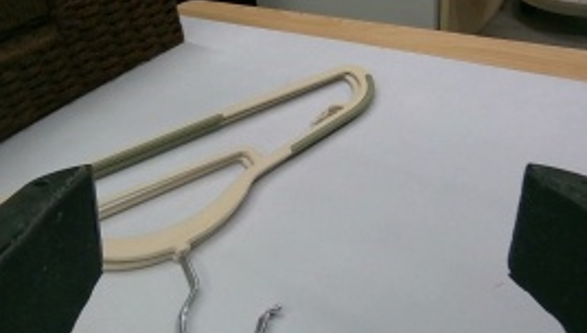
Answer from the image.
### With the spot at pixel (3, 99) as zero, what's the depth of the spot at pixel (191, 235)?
-4.6 inches.

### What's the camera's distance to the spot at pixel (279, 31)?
It's about 21.5 inches away.

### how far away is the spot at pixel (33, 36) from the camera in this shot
Approximately 17.0 inches.

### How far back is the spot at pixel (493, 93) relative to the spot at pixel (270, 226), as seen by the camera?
by 3.3 inches

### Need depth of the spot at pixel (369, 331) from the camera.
The camera is 9.4 inches from the spot at pixel (369, 331).

